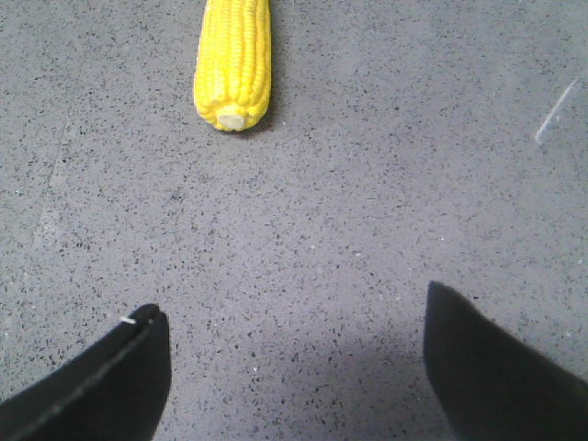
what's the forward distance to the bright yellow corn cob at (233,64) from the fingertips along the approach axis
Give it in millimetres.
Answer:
Roughly 210 millimetres.
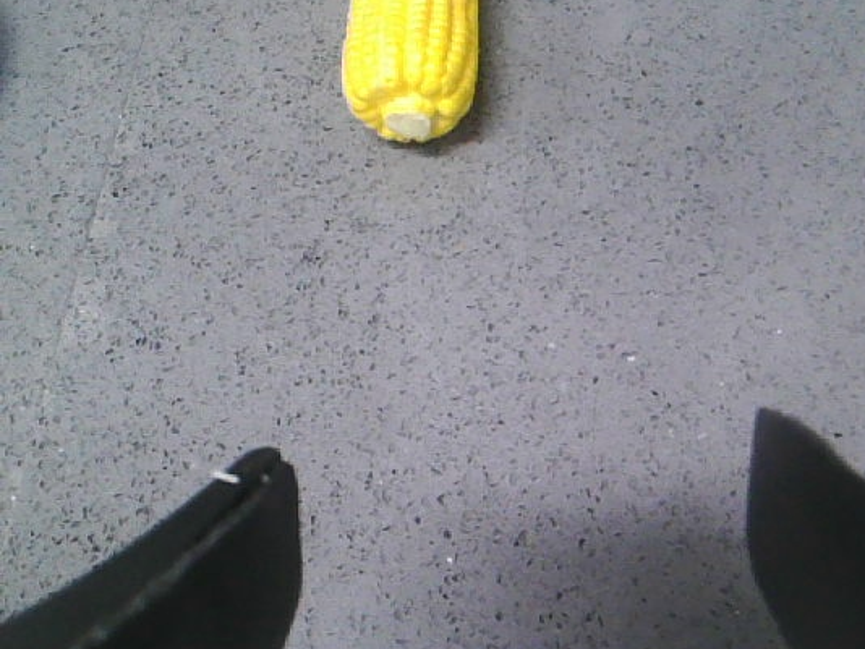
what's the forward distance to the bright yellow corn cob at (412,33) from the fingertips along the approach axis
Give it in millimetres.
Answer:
Roughly 209 millimetres.
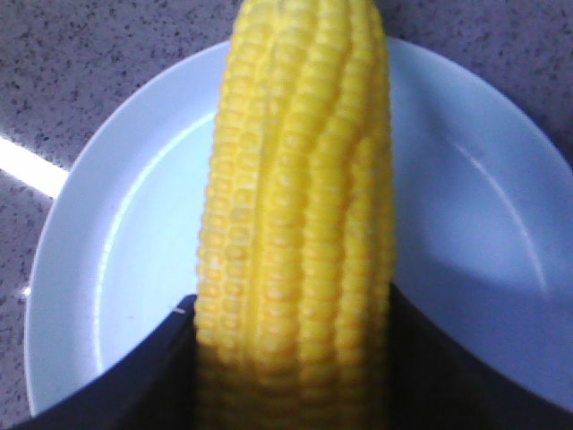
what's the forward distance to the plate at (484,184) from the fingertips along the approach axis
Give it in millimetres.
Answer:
Roughly 29 millimetres.
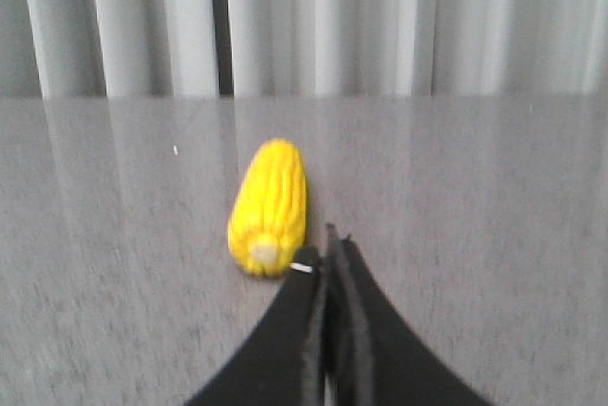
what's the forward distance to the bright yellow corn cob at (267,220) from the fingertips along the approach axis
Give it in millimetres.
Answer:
Roughly 231 millimetres.
